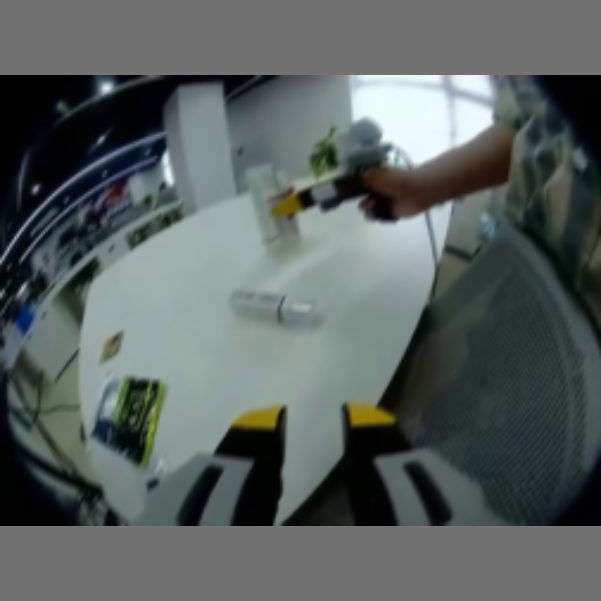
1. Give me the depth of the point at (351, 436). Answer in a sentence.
The point at (351, 436) sits 2.8 inches from the camera.
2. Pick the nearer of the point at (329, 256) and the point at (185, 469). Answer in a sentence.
Of the point at (329, 256) and the point at (185, 469), the lower depth value goes to the point at (185, 469).
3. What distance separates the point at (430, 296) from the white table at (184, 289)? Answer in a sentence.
A string stretched from the point at (430, 296) to the white table at (184, 289) would measure 17.6 inches.
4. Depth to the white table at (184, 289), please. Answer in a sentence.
The white table at (184, 289) has a depth from the camera of 14.4 inches.
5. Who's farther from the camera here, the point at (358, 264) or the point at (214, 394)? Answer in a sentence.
Between the point at (214, 394) and the point at (358, 264), the one that lies farther from the camera is the point at (358, 264).
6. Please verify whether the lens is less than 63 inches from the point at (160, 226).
no
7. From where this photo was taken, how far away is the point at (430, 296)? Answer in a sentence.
Along the camera's viewing axis, the point at (430, 296) is 11.2 inches out.
